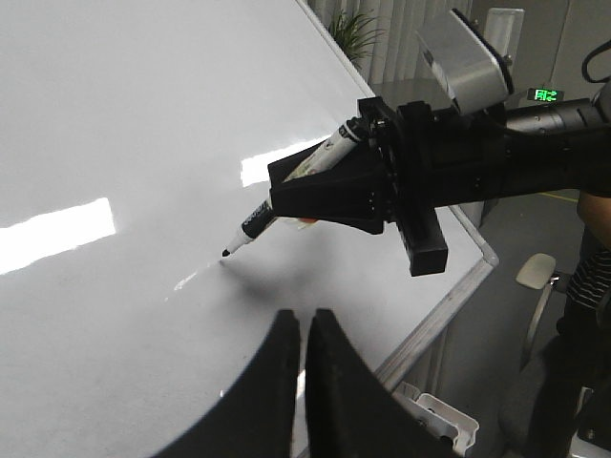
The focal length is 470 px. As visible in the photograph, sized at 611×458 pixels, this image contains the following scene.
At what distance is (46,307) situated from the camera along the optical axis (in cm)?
25.4

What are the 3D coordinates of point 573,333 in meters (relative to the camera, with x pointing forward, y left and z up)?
(1.036, -0.582, -0.269)

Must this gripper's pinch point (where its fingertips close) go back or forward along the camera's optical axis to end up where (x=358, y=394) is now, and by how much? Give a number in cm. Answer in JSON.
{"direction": "back", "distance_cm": 4.0}

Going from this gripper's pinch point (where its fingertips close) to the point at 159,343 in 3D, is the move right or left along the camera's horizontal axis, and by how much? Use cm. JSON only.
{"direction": "left", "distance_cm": 8.6}

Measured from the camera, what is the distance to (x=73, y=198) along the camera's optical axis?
0.29 meters

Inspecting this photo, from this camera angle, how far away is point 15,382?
23.1 centimetres

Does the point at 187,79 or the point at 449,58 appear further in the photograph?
the point at 187,79

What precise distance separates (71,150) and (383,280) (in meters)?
0.28

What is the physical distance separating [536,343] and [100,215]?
3.760 ft

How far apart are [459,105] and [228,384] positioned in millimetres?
211

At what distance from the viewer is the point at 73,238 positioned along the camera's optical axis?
0.28m

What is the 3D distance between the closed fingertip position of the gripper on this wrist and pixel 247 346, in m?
0.21

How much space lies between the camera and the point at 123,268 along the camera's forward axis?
291 millimetres

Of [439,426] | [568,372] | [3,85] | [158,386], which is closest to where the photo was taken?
[158,386]

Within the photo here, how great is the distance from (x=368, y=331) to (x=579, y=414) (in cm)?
27.0

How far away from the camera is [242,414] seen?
7.0 centimetres

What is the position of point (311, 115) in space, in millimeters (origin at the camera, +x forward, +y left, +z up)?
(497, -6, 99)

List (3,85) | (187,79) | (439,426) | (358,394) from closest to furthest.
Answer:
(358,394) < (3,85) < (187,79) < (439,426)

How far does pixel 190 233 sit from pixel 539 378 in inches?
38.05

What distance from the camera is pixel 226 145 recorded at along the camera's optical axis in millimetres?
396

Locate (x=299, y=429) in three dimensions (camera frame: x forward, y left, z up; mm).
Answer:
(100, 1, -46)

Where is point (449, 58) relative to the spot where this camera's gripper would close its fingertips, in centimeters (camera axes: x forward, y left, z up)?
(11.7, -7.1, 10.7)

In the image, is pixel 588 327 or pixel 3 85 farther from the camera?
pixel 588 327

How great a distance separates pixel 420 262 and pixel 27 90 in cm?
27.1

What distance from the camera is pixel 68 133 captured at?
312mm

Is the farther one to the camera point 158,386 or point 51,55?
point 51,55

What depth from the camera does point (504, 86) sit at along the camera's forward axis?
22.6 centimetres
